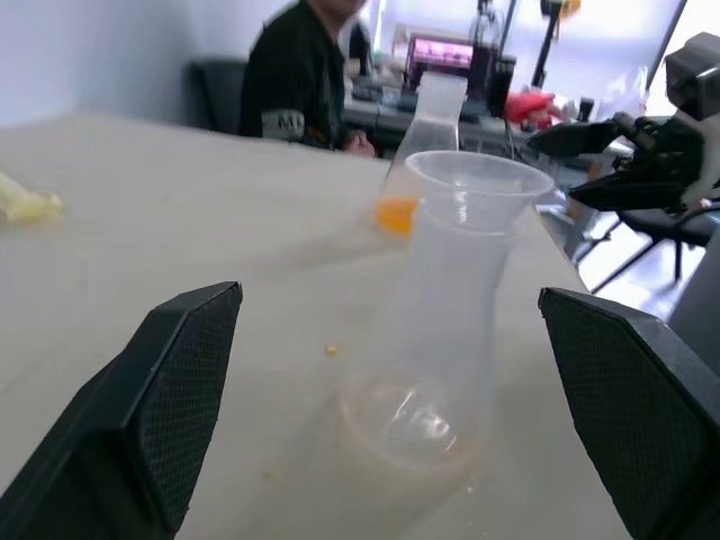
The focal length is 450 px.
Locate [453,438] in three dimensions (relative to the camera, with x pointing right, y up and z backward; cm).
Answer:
(4.8, -8.4, -22.2)

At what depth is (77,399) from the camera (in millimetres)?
60

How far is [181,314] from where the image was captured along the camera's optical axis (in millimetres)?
73

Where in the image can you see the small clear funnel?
(476, 180)

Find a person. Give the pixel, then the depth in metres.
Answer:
(300, 69), 0.910 metres

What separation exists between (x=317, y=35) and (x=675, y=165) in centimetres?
83.8

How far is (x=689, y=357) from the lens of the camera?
0.066 metres

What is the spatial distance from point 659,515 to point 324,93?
3.311 ft

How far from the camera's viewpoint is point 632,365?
7.0 cm

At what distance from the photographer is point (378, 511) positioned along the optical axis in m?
0.183

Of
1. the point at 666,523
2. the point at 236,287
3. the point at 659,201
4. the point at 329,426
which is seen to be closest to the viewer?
the point at 666,523

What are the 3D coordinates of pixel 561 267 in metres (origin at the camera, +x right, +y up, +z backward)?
(0.199, 0.004, -0.432)

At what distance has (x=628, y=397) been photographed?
70 mm

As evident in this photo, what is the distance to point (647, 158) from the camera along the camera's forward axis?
0.302 m

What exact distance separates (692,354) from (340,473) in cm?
16.2

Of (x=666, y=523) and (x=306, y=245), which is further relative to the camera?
(x=306, y=245)

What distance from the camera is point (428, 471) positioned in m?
0.204

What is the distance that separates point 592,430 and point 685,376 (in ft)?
0.069

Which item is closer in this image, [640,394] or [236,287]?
[640,394]
